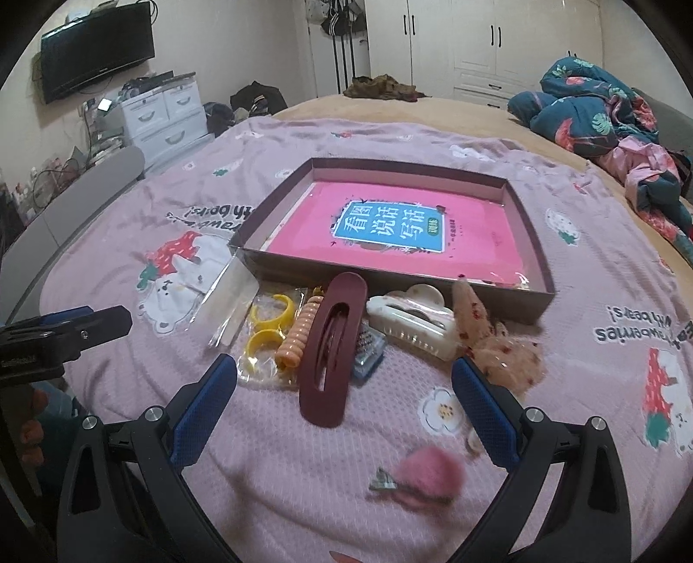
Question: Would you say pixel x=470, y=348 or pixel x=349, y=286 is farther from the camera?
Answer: pixel x=349, y=286

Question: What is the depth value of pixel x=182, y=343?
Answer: ~197 mm

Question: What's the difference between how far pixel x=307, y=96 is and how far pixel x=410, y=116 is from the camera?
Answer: ~2025 mm

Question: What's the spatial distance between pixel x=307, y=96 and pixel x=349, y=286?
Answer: ~3589 mm

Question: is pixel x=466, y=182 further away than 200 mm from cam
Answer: yes

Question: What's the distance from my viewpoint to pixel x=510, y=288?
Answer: ~176 mm

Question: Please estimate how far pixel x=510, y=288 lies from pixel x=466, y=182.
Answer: ~223 mm

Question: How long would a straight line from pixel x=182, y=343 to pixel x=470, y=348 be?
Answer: ~229 mm

